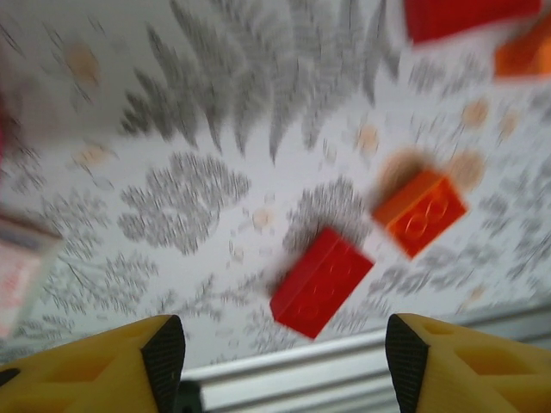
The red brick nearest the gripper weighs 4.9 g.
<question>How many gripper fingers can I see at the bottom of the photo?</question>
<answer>Two</answer>
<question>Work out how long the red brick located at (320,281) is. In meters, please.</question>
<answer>roughly 0.064 m</answer>
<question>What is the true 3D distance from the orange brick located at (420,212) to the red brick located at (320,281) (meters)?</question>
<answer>roughly 0.072 m</answer>
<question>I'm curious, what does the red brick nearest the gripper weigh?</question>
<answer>4.9 g</answer>
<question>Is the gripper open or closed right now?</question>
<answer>Open</answer>
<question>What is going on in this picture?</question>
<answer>A gripper with yellow fingers hovers over a pale surface with a leaf and flower pattern, where red and orange toy bricks are scattered.</answer>
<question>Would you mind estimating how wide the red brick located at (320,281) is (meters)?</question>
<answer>roughly 0.037 m</answer>
